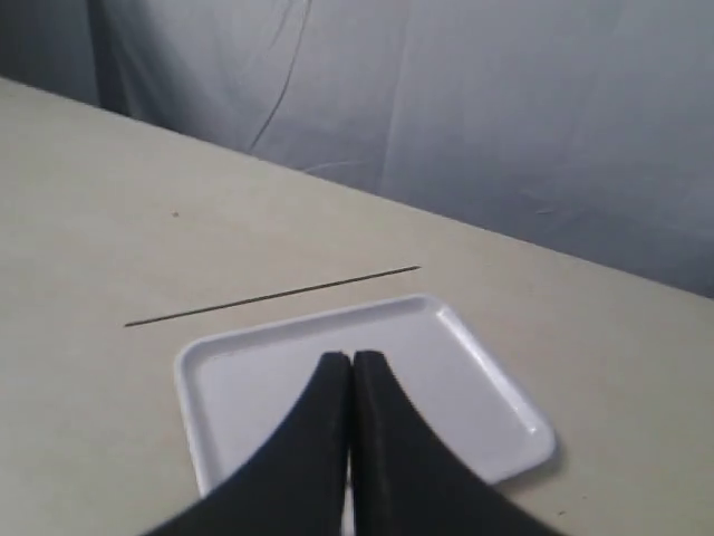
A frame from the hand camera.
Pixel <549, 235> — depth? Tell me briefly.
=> Looking through the camera, pixel <549, 235> is about 77.7 cm away.
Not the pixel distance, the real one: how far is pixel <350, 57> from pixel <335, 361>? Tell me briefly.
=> Going straight from pixel <350, 57> to pixel <335, 361> covers 73.3 cm.
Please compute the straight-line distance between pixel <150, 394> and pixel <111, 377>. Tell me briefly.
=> Going straight from pixel <150, 394> to pixel <111, 377> covers 3.5 cm.
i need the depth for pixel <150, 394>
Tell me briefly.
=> Pixel <150, 394> lies at roughly 41.4 cm from the camera.
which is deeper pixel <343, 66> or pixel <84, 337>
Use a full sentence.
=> In terms of distance to the camera, between pixel <343, 66> and pixel <84, 337> the larger belongs to pixel <343, 66>.
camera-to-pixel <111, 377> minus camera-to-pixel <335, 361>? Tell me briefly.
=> The extra depth of pixel <111, 377> over pixel <335, 361> is 31.2 cm.
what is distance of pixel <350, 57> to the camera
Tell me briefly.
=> The distance from the camera to pixel <350, 57> is 78.4 cm.
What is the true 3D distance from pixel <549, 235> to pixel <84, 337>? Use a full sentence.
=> A string stretched from pixel <549, 235> to pixel <84, 337> would measure 59.9 cm.
